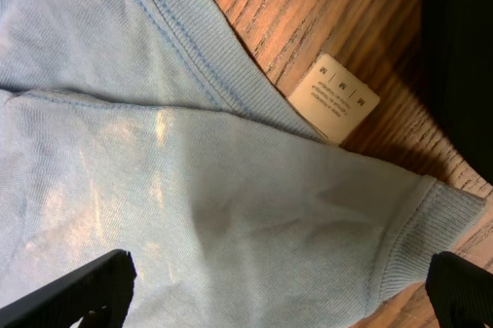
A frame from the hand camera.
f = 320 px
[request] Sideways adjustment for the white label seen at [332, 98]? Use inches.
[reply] 0.7 in to the right.
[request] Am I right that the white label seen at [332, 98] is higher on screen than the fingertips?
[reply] Yes.
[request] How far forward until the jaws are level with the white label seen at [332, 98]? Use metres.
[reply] 0.040 m.
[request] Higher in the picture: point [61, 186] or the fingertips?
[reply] Point [61, 186].
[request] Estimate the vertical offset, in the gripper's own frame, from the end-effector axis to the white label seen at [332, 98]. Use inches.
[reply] 1.6 in up.
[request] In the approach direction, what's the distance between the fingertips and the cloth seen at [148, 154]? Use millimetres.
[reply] 48 mm.
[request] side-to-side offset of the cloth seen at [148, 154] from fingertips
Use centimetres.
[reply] 5.6 cm to the left.
